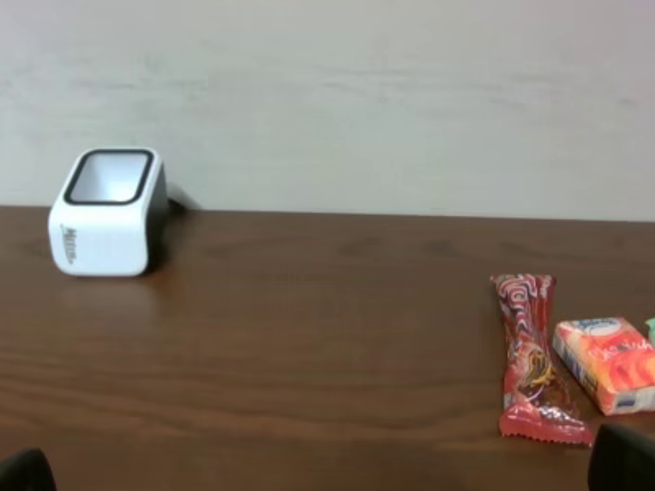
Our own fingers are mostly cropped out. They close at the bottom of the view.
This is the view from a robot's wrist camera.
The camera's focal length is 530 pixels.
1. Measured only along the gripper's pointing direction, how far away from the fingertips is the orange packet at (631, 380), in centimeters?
Roughly 20.6 cm
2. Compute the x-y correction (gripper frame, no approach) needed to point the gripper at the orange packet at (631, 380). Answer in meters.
Right by 0.200 m, down by 0.116 m
